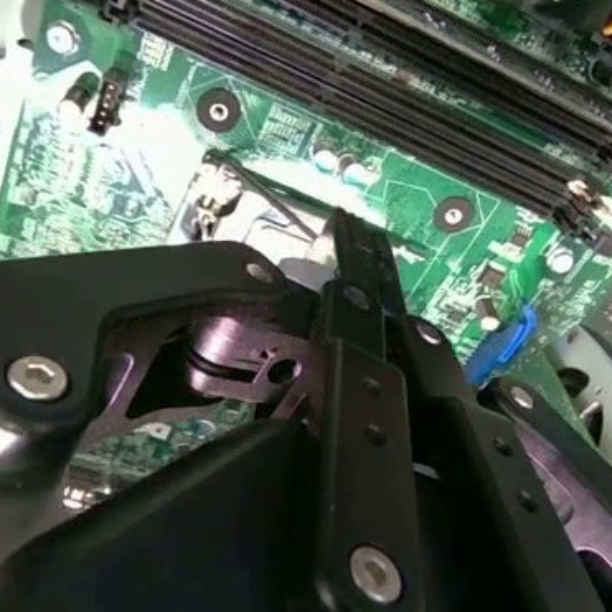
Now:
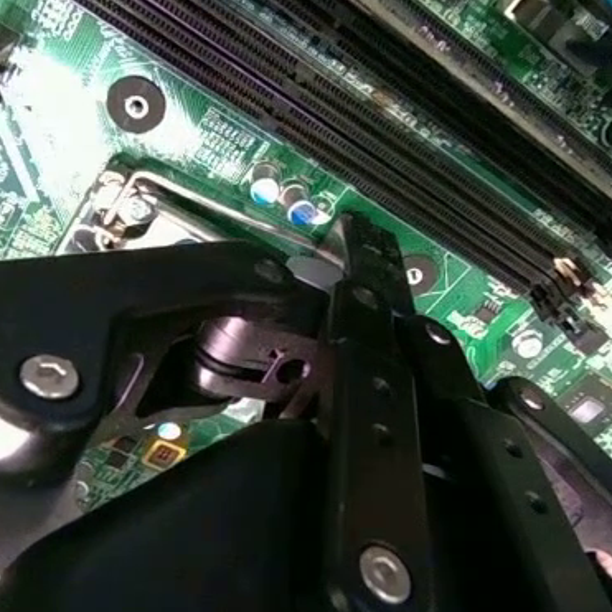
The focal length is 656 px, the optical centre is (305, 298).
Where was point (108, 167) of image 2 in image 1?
[203, 161]
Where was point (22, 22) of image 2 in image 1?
[131, 63]
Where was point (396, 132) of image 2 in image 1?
[420, 99]
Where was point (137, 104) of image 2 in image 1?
[219, 110]
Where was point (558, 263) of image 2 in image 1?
[571, 186]
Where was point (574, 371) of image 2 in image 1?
[607, 281]
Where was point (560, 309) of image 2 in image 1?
[576, 222]
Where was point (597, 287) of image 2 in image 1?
[607, 201]
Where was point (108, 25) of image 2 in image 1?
[192, 54]
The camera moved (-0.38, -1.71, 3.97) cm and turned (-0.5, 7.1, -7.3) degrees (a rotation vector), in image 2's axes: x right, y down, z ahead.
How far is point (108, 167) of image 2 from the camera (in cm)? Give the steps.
In image 1: (203, 161)
Lens distortion: small
With the camera's turn undone = (203, 161) rotated by (0.5, -7.1, 7.3) degrees = (137, 134)
Disparity in y = 134 − 167 = -33 px
Pixels from centre = 134 − 298 = -164 px
Depth = (focal length × move down − pixels from centre × move ahead) / disparity = (656 × (-1.71) − (-164) × 3.97) / (-33) = (-1121.76 − (-651.08)) / (-33) = -470.68 / (-33) = 14.3 cm
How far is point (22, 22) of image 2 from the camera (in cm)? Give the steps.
In image 1: (131, 63)
Lens distortion: small
With the camera's turn undone = (131, 63) rotated by (0.5, -7.1, 7.3) degrees = (74, 21)
Disparity in x = 74 − 22 = 52 px
Pixels from centre = 74 − 305 = -231 px
Depth = (focal length × move right − pixels from centre × move ahead) / disparity = (656 × (-0.38) − (-231) × 3.97) / 52 = (-249.28 − (-917.07)) / 52 = 667.79 / 52 = 12.8 cm
